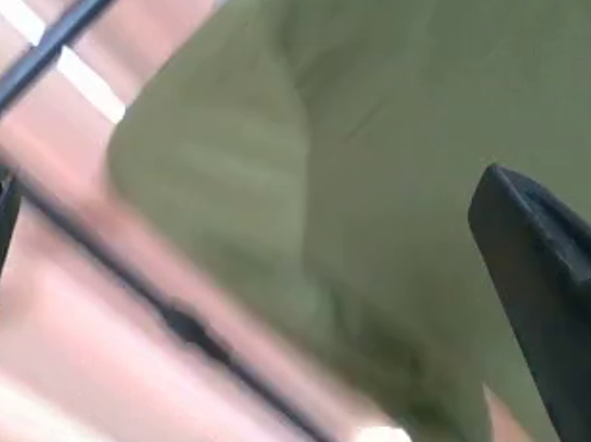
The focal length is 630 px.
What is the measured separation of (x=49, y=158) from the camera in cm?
80.8

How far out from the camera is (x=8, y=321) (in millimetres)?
868

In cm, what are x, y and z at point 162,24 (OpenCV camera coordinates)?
(-17.4, -25.9, 79.9)

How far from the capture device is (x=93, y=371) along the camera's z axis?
0.975 meters

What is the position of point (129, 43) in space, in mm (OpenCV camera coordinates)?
(-214, -231, 783)

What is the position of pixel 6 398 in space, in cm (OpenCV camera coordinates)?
(-45.7, 28.4, 92.9)

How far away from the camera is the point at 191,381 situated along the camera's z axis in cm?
107.2

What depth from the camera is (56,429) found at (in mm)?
996

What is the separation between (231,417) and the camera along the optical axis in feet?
3.779

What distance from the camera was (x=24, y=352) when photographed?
0.906 metres

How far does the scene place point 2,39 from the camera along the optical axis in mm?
716

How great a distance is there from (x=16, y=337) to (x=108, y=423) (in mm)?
249

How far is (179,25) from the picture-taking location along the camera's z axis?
0.816m
